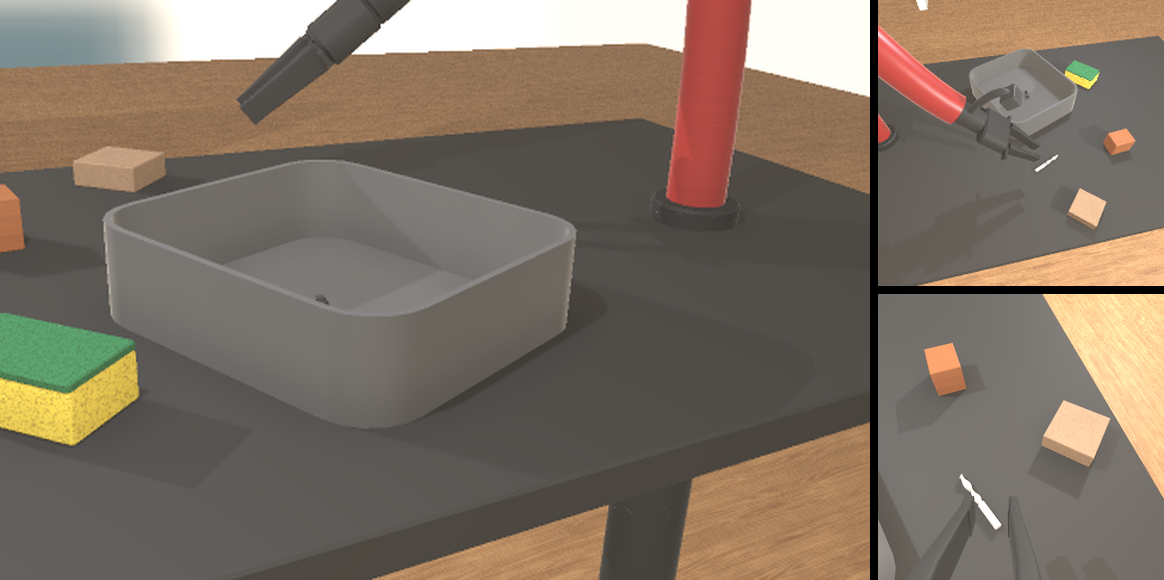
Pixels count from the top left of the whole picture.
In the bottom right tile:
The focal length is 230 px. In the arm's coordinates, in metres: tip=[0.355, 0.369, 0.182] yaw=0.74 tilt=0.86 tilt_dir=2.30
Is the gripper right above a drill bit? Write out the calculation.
Drill bit: at (981, 504)
Going straight down, the gripper lands at: (999, 529)
Offset right in the picture ≈ -0.022 m
Offset up in the picture ≈ 0.027 m
Picture right, in the arm's axes = (cos(yaw), sin(yaw)) = (cos(0.74), sin(0.74)) = (0.738, 0.674)
Picture up, in the arm's axes = (-sin(yaw), cos(yaw)) = (-0.674, 0.738)
Move = offset right * picture right + offset up * picture up = -0.022 * (0.738, 0.674) + 0.027 * (-0.674, 0.738) = (-0.034, 0.005) m
Goal = tip + move = (0.355, 0.369) + (-0.034, 0.005) = (0.321, 0.374) m
Distance to move = sqrt((-0.034)^2 + 0.005^2) = 0.034 m
Lined up (within 0.02 m)? 0.034 >= 0.02, so no
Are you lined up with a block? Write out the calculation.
Block: at (945, 369)
Going straight down, the gripper lands at: (999, 529)
Offset right in the picture ≈ -0.085 m
Offset up in the picture ≈ 0.210 m
Picture right, in the arm's axes = (cos(yaw), sin(yaw)) = (cos(0.74), sin(0.74)) = (0.738, 0.674)
Picture up, in the arm's axes = (-sin(yaw), cos(yaw)) = (-0.674, 0.738)
Move = offset right * picture right + offset up * picture up = -0.085 * (0.738, 0.674) + 0.210 * (-0.674, 0.738) = (-0.204, 0.098) m
Goal = tip + move = (0.355, 0.369) + (-0.204, 0.098) = (0.151, 0.467) m
Distance to move = sqrt((-0.204)^2 + 0.098^2) = 0.226 m
Lined up (within 0.02 m)? 0.226 >= 0.02, so no
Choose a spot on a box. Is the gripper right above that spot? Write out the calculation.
Box: at (1076, 433)
Going straight down, the gripper lands at: (999, 529)
Offset right in the picture ≈ 0.096 m
Offset up in the picture ≈ 0.113 m
Picture right, in the arm's axes = (cos(yaw), sin(yaw)) = (cos(0.74), sin(0.74)) = (0.738, 0.674)
Picture up, in the arm's axes = (-sin(yaw), cos(yaw)) = (-0.674, 0.738)
Move = offset right * picture right + offset up * picture up = 0.096 * (0.738, 0.674) + 0.113 * (-0.674, 0.738) = (-0.005, 0.148) m
Goal = tip + move = (0.355, 0.369) + (-0.005, 0.148) = (0.350, 0.517) m
Distance to move = sqrt((-0.005)^2 + 0.148^2) = 0.148 m
Lined up (within 0.02 m)? 0.148 >= 0.02, so no
